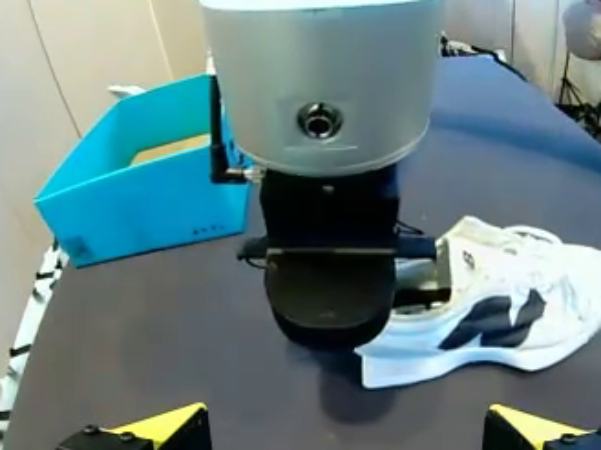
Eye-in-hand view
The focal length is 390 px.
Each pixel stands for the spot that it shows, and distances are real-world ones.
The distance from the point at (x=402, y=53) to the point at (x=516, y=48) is 2.39 m.
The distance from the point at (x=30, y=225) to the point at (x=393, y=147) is 2.29 m.
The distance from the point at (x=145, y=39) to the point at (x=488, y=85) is 2.44 m.
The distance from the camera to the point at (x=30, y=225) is 1.81 m.
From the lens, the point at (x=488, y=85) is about 0.80 m away.
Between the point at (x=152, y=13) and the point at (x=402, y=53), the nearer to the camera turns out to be the point at (x=402, y=53).
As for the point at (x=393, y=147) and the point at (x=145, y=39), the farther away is the point at (x=145, y=39).
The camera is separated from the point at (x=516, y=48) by 1.90 m.
